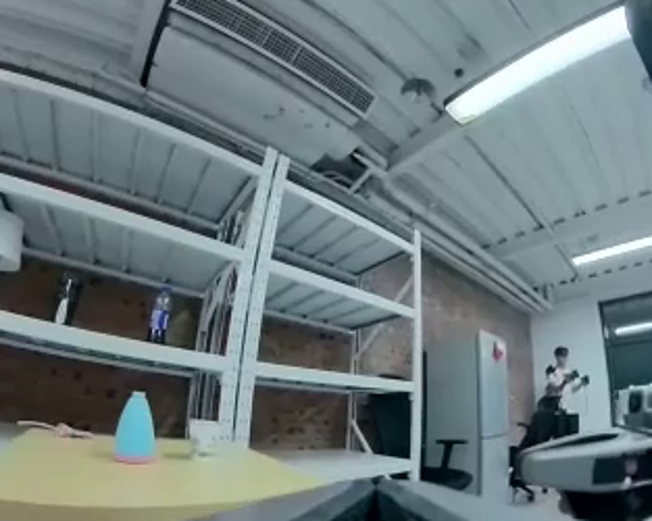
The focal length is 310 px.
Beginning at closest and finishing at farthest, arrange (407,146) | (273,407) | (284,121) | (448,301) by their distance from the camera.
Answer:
(273,407) → (284,121) → (407,146) → (448,301)

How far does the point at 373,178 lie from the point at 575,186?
6.390ft

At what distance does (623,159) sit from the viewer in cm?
201.7

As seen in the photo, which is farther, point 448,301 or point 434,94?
point 448,301

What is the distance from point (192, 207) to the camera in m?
1.755

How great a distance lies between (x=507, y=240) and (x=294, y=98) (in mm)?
2909

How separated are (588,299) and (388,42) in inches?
183.89

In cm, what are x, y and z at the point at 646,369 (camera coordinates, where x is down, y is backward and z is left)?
(134.9, -290.1, -453.9)

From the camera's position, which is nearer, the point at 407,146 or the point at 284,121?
the point at 284,121

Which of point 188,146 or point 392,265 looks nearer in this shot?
point 188,146

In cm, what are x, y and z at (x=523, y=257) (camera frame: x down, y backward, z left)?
(-13.0, -371.1, -260.4)

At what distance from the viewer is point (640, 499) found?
0.116m

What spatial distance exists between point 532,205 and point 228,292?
2928 millimetres

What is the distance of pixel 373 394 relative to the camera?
201.6cm

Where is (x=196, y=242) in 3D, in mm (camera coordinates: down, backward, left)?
(-74, -1162, 474)

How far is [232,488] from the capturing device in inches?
16.77

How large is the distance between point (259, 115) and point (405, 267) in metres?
1.761

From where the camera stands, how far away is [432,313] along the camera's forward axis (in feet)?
9.603

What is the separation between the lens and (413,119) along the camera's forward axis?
7.487 ft

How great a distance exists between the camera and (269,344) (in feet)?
6.184

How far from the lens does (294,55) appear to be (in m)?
1.697

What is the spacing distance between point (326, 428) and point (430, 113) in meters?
2.345

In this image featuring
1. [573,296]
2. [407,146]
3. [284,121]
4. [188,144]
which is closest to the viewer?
[188,144]
